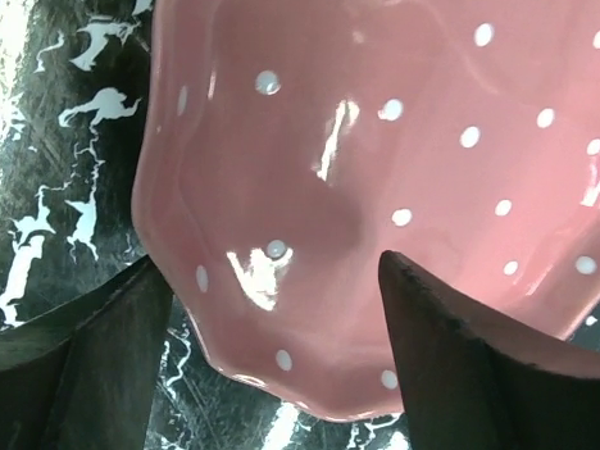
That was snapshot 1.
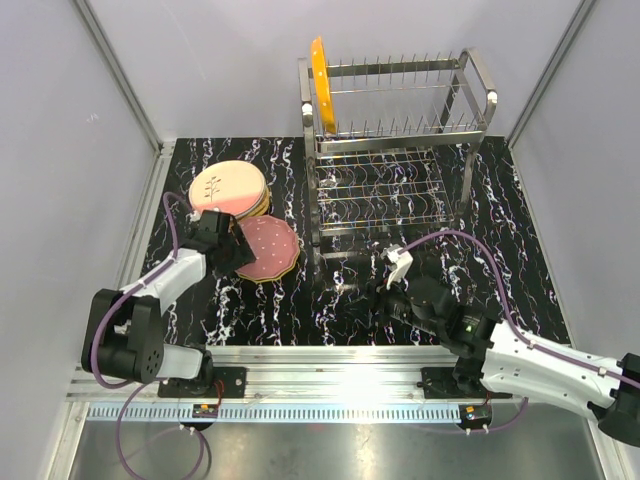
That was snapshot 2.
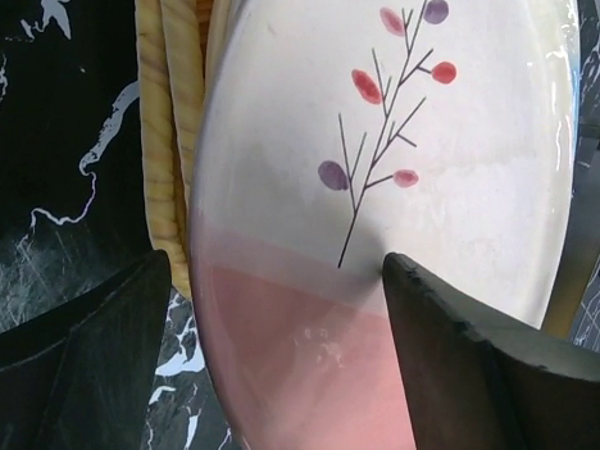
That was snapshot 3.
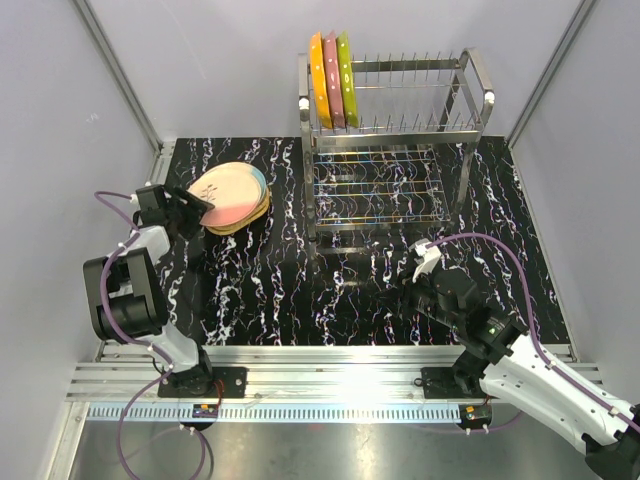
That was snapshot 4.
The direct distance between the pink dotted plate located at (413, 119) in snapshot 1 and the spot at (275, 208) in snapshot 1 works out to 4.9 cm.
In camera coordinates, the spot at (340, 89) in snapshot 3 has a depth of 13.4 cm.
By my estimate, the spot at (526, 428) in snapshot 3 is 6.7 cm from the camera.
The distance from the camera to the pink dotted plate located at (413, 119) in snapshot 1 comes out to 14.7 cm.
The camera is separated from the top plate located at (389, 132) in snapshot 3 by 15.1 cm.
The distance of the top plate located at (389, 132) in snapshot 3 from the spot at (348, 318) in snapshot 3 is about 5.7 cm.
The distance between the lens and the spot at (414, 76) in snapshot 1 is 14.1 cm.
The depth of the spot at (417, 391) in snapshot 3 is 11.7 cm.
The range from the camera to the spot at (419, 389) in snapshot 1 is 11.3 cm.
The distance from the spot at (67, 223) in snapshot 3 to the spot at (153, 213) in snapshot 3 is 3.2 cm.
